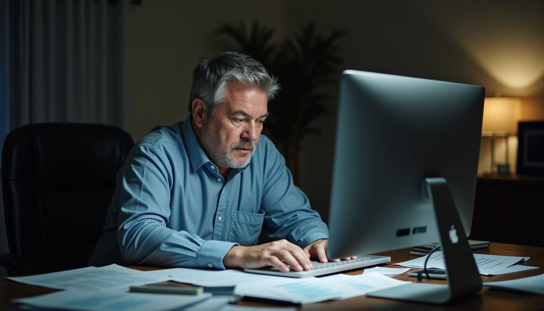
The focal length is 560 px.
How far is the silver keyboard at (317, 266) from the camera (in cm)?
138.8
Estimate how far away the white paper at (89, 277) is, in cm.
125.9
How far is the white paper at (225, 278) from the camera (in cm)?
130.0
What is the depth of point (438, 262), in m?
1.517
